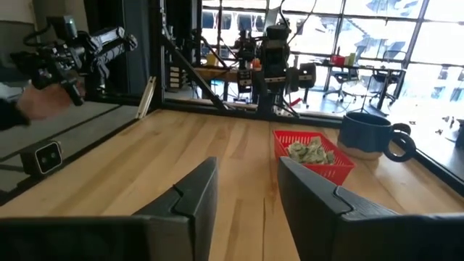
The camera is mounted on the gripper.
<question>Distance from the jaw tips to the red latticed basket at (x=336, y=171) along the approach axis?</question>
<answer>9.4 inches</answer>
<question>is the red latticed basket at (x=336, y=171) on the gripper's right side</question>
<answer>yes</answer>
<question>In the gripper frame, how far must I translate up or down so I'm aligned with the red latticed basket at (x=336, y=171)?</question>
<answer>5.6 inches down</answer>
